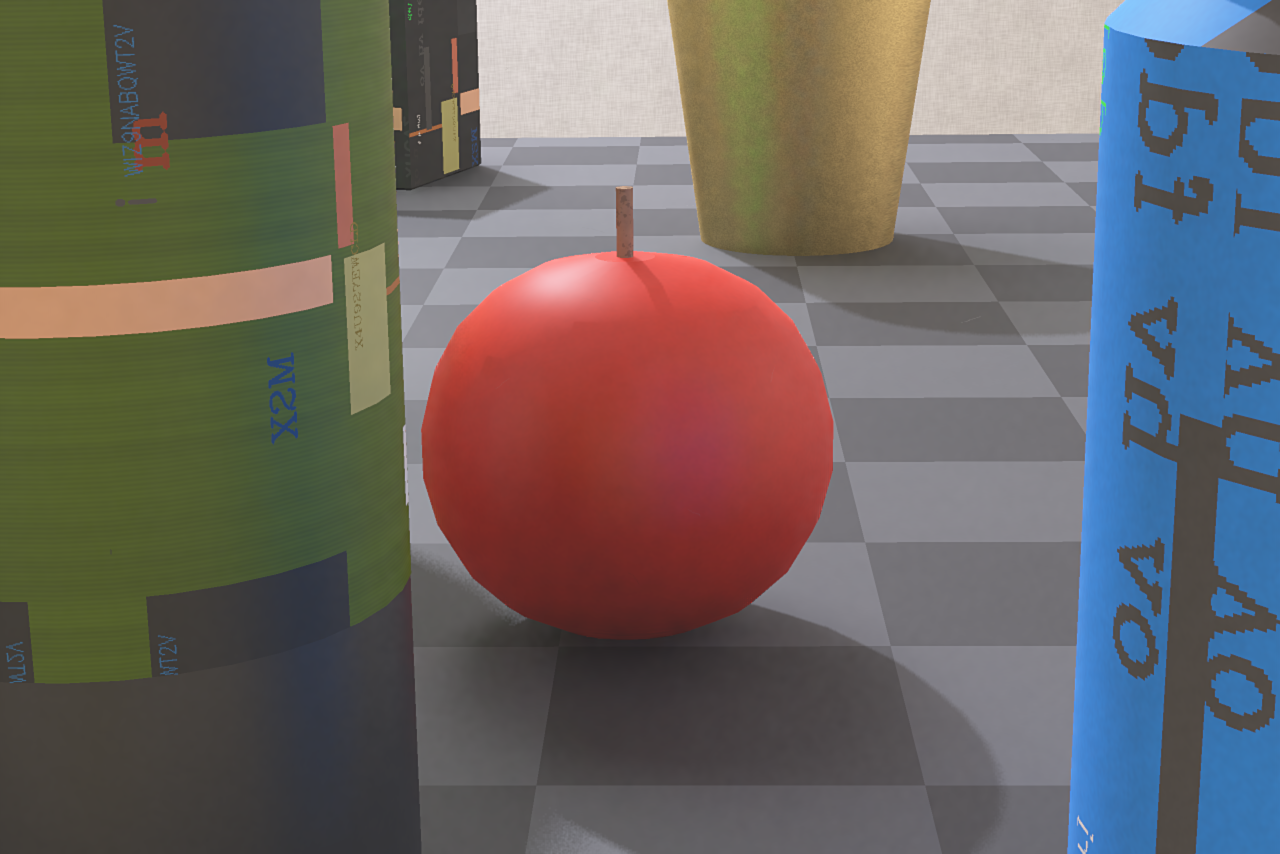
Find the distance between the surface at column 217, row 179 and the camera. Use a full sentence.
The photo places the surface at column 217, row 179 at a depth of 19.8 cm.

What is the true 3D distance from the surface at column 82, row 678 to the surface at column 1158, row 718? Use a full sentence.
The distance from the surface at column 82, row 678 to the surface at column 1158, row 718 is 9.8 cm.

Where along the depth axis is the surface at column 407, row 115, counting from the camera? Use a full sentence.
From where the picture was taken, the surface at column 407, row 115 is about 73.8 cm away.

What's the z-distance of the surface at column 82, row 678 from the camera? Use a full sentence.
The camera sees the surface at column 82, row 678 at a depth of 20.5 cm.

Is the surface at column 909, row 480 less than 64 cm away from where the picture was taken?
yes

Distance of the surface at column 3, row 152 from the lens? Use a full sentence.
Looking through the camera, the surface at column 3, row 152 is about 19.2 cm away.

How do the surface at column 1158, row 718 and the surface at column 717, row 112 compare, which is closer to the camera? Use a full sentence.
Between the surface at column 1158, row 718 and the surface at column 717, row 112, the one closer to the camera is the surface at column 1158, row 718.

